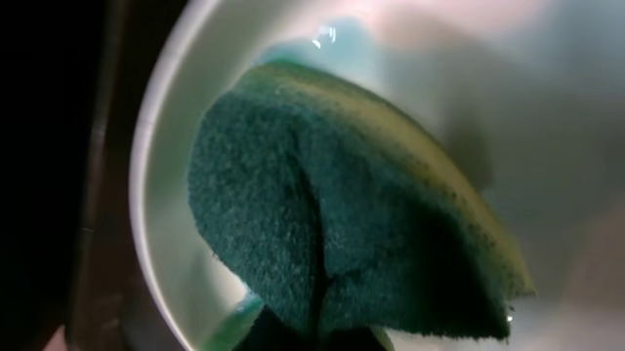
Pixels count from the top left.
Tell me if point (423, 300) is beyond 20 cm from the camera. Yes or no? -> no
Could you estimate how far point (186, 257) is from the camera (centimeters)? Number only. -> 10.0
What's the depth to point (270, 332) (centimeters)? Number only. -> 6.1
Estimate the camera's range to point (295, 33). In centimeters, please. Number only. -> 7.1
